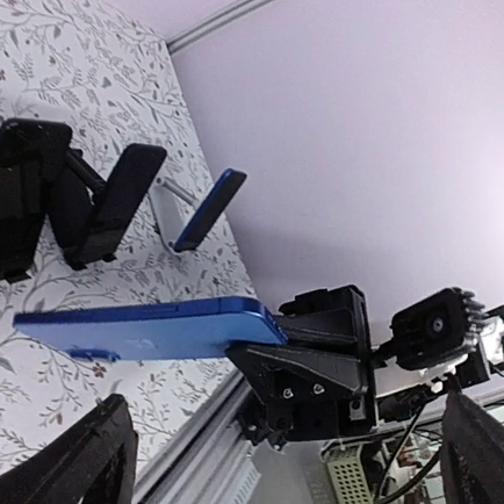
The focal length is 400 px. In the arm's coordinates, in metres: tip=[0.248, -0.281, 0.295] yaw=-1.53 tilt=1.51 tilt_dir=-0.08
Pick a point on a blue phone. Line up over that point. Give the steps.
Blue phone: at (201, 329)
Where the gripper would land: left of the image
Gap right in the image ≈ 0.016 m
Gap up in the image ≈ 0.062 m
Image right, in the arm's axes = (cos(yaw), sin(yaw)) = (cos(-1.53), sin(-1.53)) = (0.041, -0.999)
Image up, in the arm's axes = (-sin(yaw), cos(yaw)) = (0.999, 0.041)
Move = gap right * image right + gap up * image up = 0.016 * (0.041, -0.999) + 0.062 * (0.999, 0.041) = (0.063, -0.013) m
New position = tip + move = (0.248, -0.281) + (0.063, -0.013) = (0.311, -0.294) m
Length of the move = sqrt(0.063^2 + (-0.013)^2) = 0.064 m
Lined up before the move (within 0.02 m)? 0.064 >= 0.02, so no
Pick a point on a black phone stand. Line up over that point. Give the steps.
Black phone stand: at (90, 224)
Where the gripper would land: left of the image
Gap right in the image ≈ 0.012 m
Gap up in the image ≈ 0.249 m
Image right, in the arm's axes = (cos(yaw), sin(yaw)) = (cos(-1.53), sin(-1.53)) = (0.041, -0.999)
Image up, in the arm's axes = (-sin(yaw), cos(yaw)) = (0.999, 0.041)
Move = gap right * image right + gap up * image up = 0.012 * (0.041, -0.999) + 0.249 * (0.999, 0.041) = (0.249, -0.002) m
New position = tip + move = (0.248, -0.281) + (0.249, -0.002) = (0.497, -0.283) m
Length of the move = sqrt(0.249^2 + (-0.002)^2) = 0.249 m
Lined up before the move (within 0.02 m)? 0.249 >= 0.02, so no
